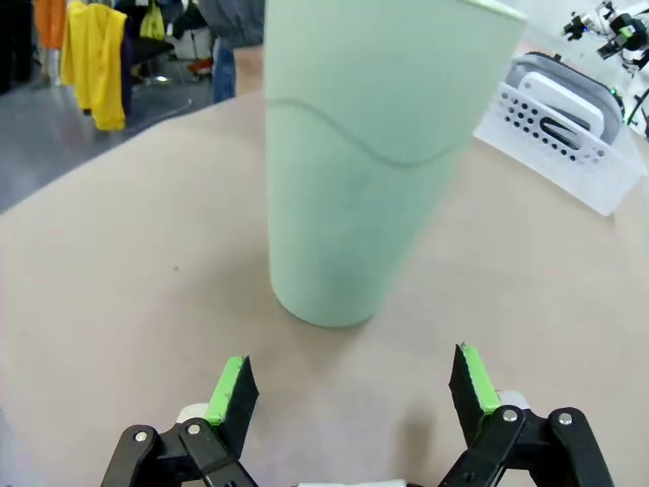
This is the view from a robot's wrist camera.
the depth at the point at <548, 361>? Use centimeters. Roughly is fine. About 19cm from the camera.
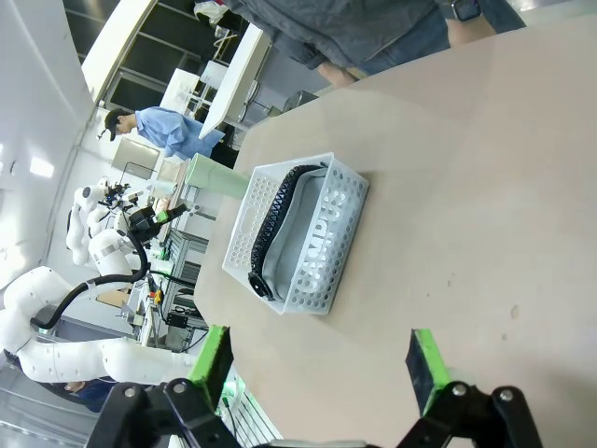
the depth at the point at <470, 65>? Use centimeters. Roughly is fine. About 32cm from the camera.
